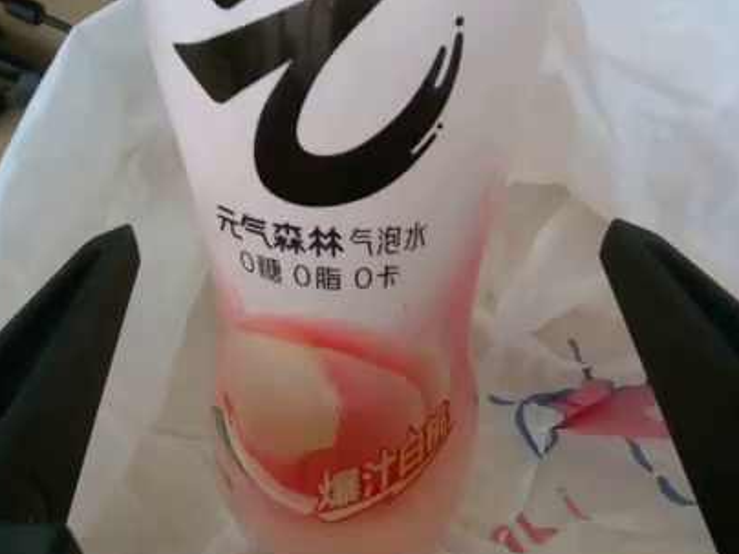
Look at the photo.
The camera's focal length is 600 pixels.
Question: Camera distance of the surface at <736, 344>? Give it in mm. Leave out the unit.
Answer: 91

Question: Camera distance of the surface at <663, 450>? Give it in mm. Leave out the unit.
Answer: 197

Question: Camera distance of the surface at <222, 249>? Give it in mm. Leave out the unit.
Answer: 101

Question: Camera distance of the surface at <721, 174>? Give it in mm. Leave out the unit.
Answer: 192

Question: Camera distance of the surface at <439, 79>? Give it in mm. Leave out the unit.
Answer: 81

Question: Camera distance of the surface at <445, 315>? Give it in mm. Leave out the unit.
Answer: 114

